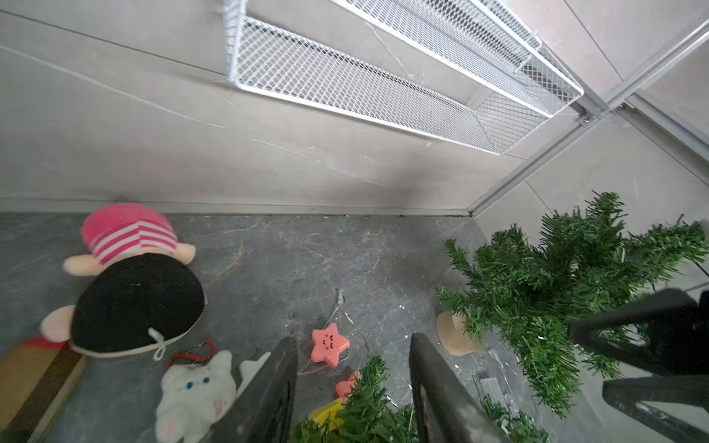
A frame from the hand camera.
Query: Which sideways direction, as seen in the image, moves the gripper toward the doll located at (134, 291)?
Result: left
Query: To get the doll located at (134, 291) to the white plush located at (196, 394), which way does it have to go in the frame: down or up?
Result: down
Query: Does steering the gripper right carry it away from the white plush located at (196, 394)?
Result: yes
